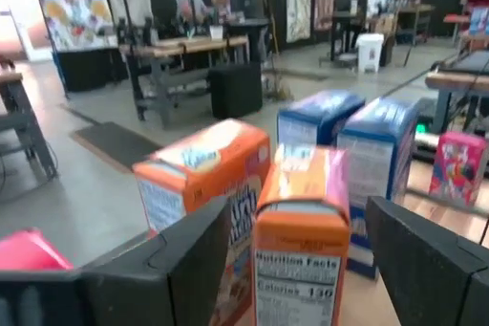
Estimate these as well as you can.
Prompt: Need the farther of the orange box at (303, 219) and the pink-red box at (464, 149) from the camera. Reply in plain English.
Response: It would be the pink-red box.

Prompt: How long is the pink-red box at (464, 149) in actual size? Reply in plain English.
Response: Around 12 centimeters, longest side.

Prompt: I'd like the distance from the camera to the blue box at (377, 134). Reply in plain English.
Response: 19 centimeters.

